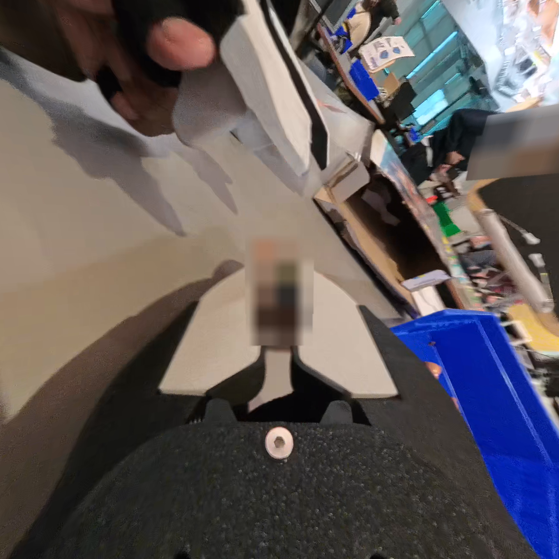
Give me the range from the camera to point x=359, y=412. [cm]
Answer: approximately 6.1 cm
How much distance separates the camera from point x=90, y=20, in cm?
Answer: approximately 11.6 cm
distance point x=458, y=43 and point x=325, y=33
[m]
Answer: approximately 4.957 m
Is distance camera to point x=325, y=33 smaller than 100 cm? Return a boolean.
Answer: false
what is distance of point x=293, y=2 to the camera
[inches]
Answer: approximately 64.1 in
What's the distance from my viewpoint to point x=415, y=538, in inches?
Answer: approximately 1.5 in
